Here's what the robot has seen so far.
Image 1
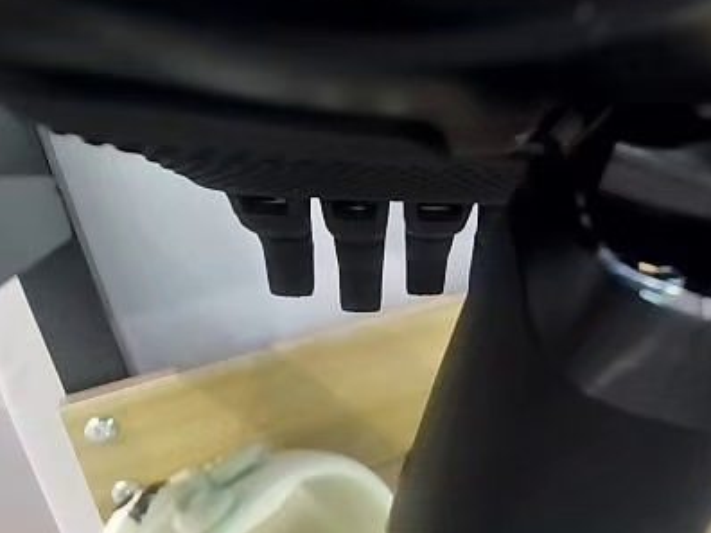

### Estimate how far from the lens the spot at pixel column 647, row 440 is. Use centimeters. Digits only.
5.2

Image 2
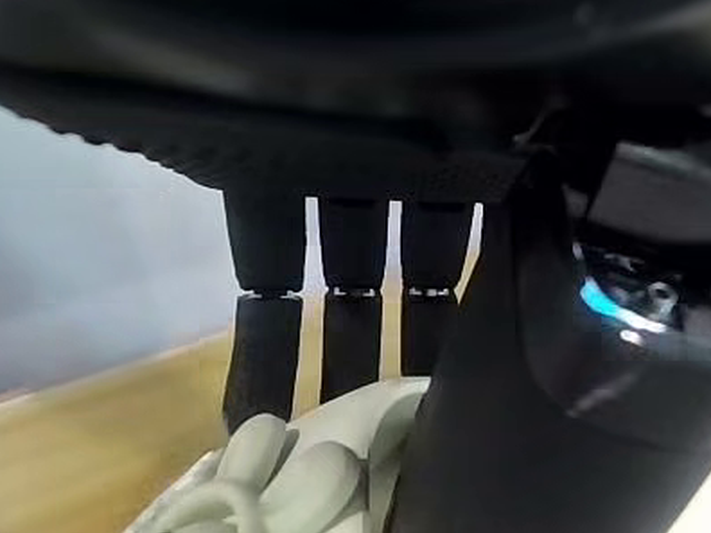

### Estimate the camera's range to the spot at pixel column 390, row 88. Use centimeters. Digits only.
5.7

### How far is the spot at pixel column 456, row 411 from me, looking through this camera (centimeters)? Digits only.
6.6

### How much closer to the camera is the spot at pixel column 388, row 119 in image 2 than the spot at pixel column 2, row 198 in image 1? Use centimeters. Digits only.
4.1

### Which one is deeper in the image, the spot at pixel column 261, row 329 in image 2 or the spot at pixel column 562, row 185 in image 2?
spot at pixel column 261, row 329 in image 2

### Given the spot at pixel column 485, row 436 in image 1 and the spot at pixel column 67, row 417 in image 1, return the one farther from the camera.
spot at pixel column 67, row 417 in image 1

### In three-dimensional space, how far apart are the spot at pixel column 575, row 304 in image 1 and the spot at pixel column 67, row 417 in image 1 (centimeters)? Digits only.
23.8

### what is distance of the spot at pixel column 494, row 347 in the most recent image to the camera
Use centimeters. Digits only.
6.0

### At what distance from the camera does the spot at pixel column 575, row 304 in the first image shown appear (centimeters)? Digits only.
5.3

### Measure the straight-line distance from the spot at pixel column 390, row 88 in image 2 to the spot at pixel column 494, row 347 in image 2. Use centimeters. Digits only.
3.0

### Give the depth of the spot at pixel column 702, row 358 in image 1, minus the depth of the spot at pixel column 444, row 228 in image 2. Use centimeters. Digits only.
-8.7

